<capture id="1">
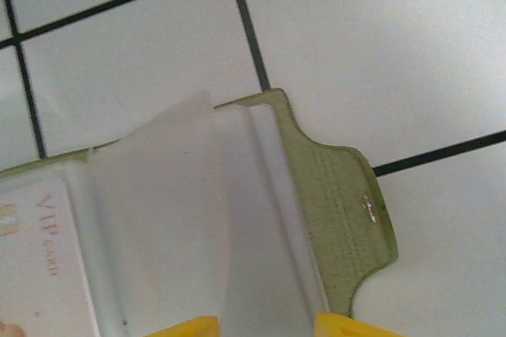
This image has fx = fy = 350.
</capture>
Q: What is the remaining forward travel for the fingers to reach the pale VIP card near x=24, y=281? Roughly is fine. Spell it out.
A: Forty-three millimetres.
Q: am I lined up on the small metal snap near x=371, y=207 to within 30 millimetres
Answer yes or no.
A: No.
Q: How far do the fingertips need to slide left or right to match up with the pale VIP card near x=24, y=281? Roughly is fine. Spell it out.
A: Ninety-seven millimetres to the left.
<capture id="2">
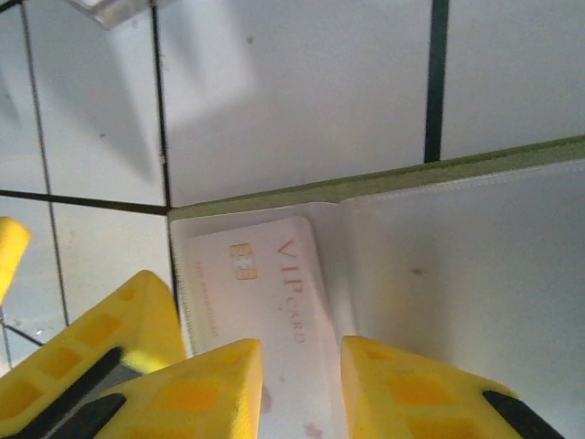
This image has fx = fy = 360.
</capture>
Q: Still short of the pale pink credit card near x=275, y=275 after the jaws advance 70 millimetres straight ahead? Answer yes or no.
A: No.
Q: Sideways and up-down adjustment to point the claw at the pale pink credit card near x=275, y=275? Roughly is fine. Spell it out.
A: Eight millimetres to the left; five millimetres up.
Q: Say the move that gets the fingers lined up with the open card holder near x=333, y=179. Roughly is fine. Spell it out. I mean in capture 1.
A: Twenty-six millimetres to the right; twenty-two millimetres up.
